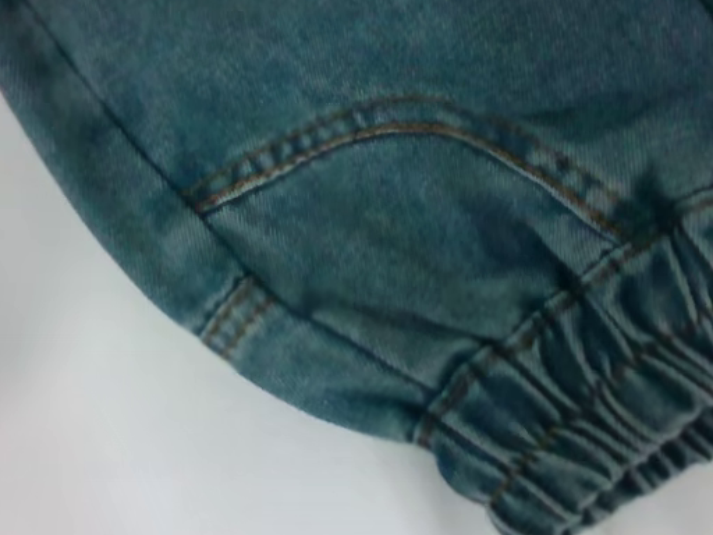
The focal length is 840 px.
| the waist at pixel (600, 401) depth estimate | 22.4 cm |
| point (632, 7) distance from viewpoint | 23.1 cm |
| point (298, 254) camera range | 23.2 cm |
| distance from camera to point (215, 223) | 23.3 cm |
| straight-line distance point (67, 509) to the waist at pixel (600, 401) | 14.6 cm |
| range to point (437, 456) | 22.8 cm |
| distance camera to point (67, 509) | 23.1 cm |
